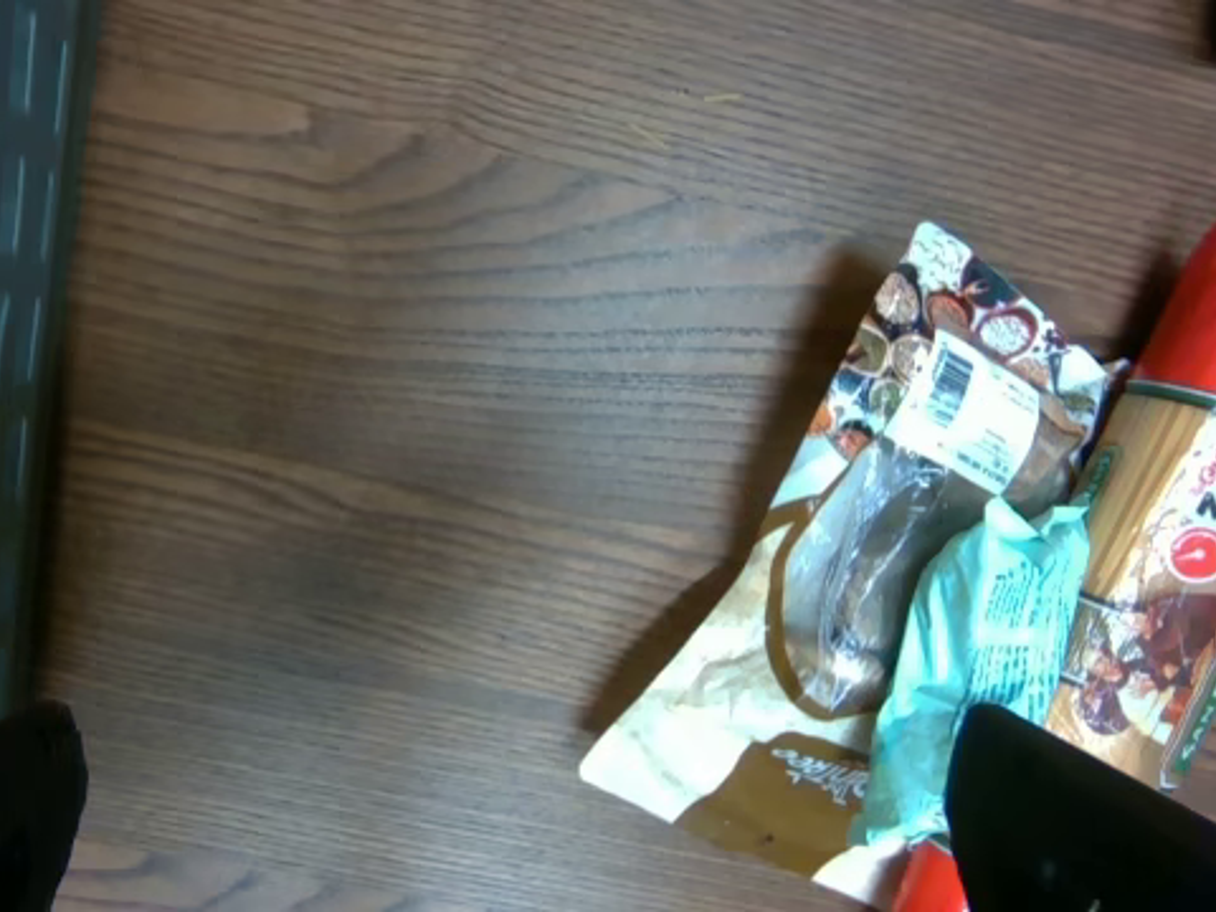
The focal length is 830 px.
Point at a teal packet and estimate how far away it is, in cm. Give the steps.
Pixel: (999, 583)
Opposite edges: (902, 651), (1053, 694)
Span in the image = sqrt((1053 - 902)**2 + (694 - 651)**2) = 157 px
Real span ~ 5.2 cm
Distance = focal length * real span / span in the image = 830 * 5.2 / 157 = 27.5 cm
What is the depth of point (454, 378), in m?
0.299
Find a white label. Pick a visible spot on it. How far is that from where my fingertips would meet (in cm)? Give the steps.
Where the fingertips would meet: pixel (498, 750), depth ~ 9.5 cm
White label: pixel (966, 416), depth ~ 26.8 cm
Forward = object depth - fingertip depth = 26.8 - 9.5 = 17.3 cm
Right of the fingertips ~ 15.2 cm
Down from the fingertips ~ -4.8 cm
Distance = sqrt(forward**2 + right**2 + down**2) = sqrt(17.3**2 + 15.2**2 + (-4.8)**2) = 23.5 cm
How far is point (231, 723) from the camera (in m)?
0.313
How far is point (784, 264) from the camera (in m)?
0.299
